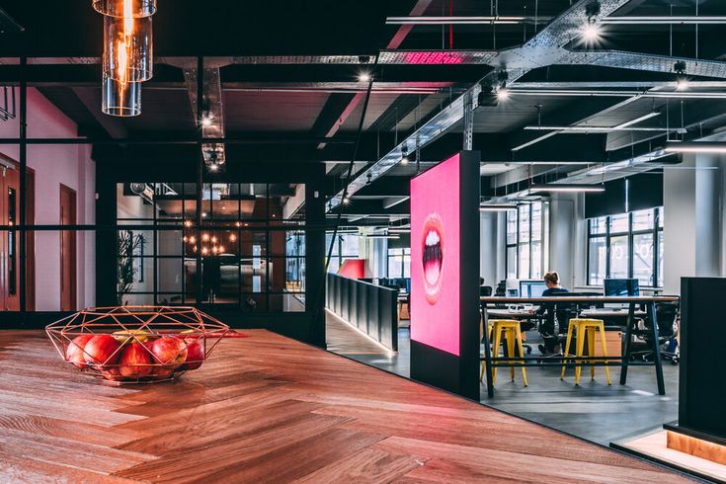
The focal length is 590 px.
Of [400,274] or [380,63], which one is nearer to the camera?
[380,63]

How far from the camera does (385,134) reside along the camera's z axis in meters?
10.1

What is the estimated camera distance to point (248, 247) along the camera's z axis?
34.4 feet

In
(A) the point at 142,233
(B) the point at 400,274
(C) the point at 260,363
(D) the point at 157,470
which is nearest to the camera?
(D) the point at 157,470

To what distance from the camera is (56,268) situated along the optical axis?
25.1ft

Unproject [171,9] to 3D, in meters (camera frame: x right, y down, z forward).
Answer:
(-0.74, -0.90, 2.30)

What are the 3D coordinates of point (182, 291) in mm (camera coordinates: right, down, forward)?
(-3005, 829, 9859)

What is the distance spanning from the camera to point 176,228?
115 inches

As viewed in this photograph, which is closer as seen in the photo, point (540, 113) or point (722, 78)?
point (722, 78)

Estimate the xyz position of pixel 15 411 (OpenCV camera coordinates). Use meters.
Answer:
(-0.60, 0.29, 1.02)

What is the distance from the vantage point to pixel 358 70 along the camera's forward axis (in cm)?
495

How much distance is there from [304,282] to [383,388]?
8981 millimetres

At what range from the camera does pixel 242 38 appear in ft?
7.75

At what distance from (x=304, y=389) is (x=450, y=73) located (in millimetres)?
4980

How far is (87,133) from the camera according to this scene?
8.73 meters

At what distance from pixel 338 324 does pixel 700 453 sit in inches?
438

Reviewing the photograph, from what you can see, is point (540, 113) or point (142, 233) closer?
point (540, 113)

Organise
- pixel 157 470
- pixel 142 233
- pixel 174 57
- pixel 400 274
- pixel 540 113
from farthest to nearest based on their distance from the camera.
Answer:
pixel 400 274
pixel 142 233
pixel 540 113
pixel 174 57
pixel 157 470

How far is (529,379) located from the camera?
7238mm

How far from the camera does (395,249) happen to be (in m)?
30.3

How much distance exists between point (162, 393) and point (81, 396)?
0.48 feet

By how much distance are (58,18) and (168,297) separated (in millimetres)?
8090

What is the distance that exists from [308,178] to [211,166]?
189cm
